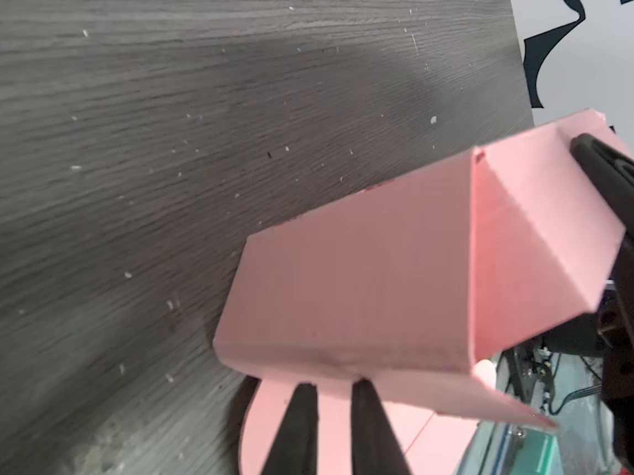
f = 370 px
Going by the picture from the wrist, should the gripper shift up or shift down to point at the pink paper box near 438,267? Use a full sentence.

To aim directly at the pink paper box near 438,267, the end effector must shift, in its own camera frame, up.

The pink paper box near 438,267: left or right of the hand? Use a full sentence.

To reach the pink paper box near 438,267, the hand has to go right.

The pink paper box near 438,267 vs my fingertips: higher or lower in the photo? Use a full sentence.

In the photo, the pink paper box near 438,267 appears higher than the fingertips.

